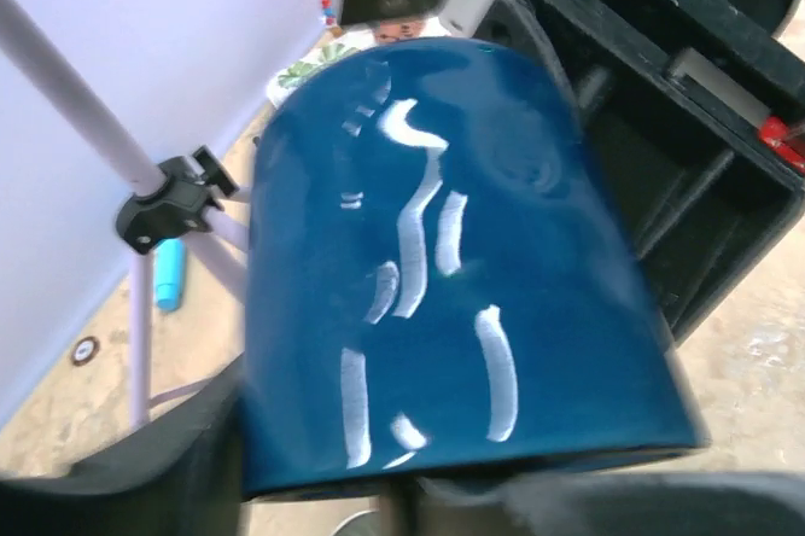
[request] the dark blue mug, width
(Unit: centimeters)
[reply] 7.1 centimetres
